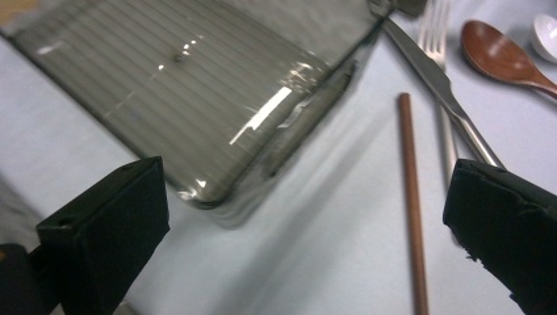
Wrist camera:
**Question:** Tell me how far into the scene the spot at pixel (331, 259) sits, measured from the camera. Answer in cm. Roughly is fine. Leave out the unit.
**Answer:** 18

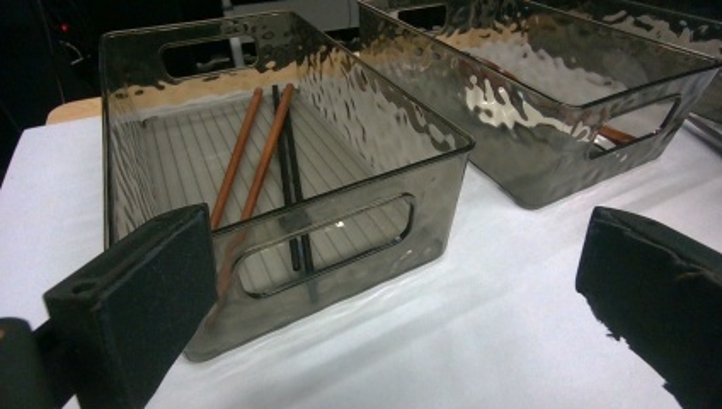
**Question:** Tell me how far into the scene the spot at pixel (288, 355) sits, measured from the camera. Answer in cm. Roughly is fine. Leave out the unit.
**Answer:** 17

